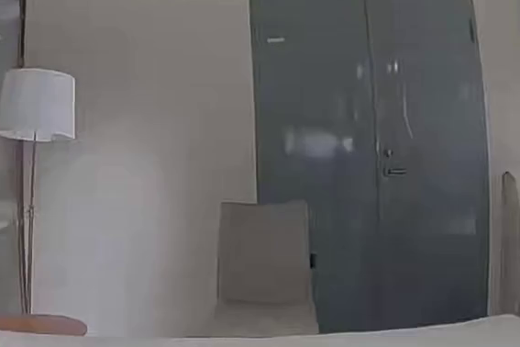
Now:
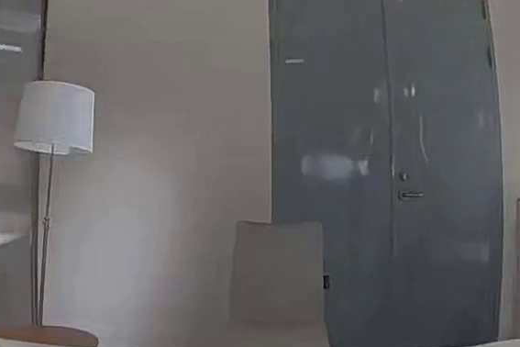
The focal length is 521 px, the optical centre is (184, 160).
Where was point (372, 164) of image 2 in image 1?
[357, 141]
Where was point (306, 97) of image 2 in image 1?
[288, 76]
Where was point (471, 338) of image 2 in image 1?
[461, 313]
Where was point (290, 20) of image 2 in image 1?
out of view
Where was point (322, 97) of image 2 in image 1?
[304, 76]
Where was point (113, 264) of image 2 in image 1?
[100, 250]
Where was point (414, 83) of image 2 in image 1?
[396, 59]
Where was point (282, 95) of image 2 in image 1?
[264, 74]
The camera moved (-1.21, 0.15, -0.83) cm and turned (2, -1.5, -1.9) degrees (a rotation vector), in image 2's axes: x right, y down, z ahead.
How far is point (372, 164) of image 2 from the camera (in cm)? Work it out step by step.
Match in image 1: (357, 141)
Lens distortion: too large to triangulate
Depth by eye: about 288.8 cm
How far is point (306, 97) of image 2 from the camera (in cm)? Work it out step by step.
Match in image 1: (288, 76)
Lens distortion: small
With the camera's turn undone = (288, 76) rotated by (-2, 1.5, 1.9) degrees = (304, 98)
Shift in x = 304 - 306 = -2 px, too small to triangulate
Depth by eye: about 295.5 cm
